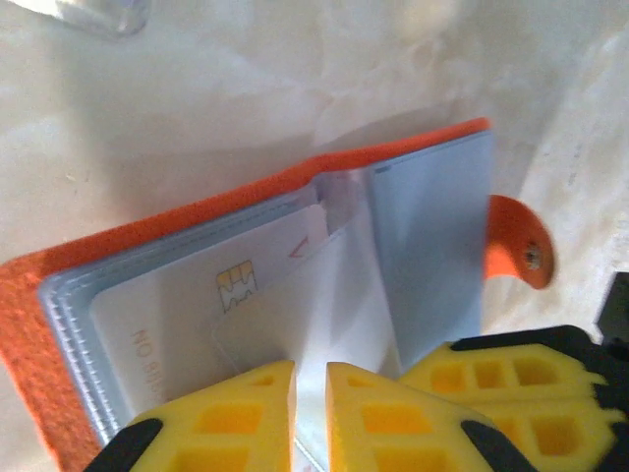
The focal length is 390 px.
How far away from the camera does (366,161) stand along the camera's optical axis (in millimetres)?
103

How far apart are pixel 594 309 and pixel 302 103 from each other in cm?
26.4

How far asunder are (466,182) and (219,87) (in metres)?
0.08

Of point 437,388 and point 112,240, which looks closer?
point 112,240

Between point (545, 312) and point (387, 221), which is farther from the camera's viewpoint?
point (545, 312)

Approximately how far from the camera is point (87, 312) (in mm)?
69

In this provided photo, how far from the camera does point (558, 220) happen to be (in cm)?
19.8

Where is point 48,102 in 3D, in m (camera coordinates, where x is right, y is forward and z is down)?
(-0.048, 0.071, -0.025)

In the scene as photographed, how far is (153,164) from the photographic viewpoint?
8.4 centimetres

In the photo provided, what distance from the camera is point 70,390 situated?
0.243 feet

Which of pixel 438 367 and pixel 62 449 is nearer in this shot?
pixel 62 449

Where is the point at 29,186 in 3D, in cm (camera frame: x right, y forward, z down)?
(-5.3, 7.2, -1.0)

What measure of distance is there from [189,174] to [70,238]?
0.03 m

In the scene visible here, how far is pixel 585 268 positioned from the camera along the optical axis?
0.766 ft

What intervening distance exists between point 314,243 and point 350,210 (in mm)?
13

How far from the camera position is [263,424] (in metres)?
0.06

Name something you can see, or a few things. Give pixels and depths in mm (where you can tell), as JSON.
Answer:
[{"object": "pale card", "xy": [178, 319], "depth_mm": 78}, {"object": "clear leaf", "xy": [334, 306]}, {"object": "grey-blue pockets", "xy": [432, 256], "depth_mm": 120}]

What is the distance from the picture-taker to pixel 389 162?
10.4 centimetres
